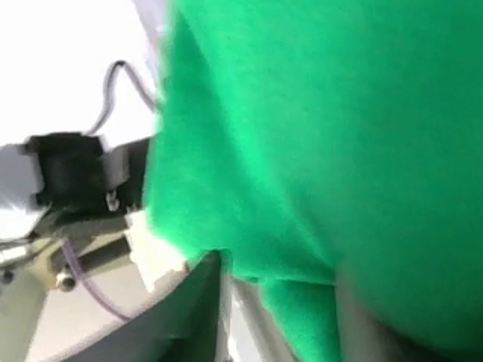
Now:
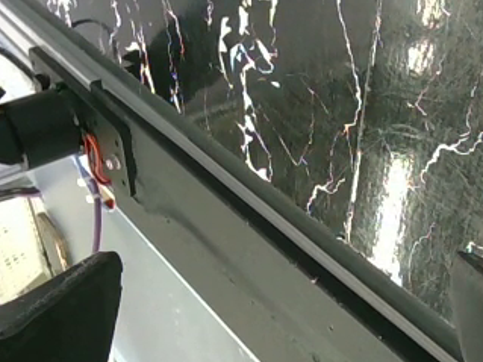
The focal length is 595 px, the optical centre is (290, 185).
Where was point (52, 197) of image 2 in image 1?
hidden
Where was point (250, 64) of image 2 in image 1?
hidden
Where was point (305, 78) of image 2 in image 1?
hidden
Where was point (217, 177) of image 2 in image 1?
hidden
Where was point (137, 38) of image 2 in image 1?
hidden
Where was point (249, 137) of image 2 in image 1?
hidden
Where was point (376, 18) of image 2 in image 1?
hidden
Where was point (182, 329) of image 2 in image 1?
out of view
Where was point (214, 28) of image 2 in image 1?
hidden
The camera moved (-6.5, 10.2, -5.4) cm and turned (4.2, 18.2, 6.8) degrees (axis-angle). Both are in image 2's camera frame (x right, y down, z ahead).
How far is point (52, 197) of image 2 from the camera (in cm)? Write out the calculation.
Same point in image 1: hidden, so can't triangulate
Depth ~ 79.9 cm
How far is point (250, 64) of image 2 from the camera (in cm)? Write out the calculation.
Same point in image 1: hidden, so can't triangulate
Depth ~ 30.4 cm
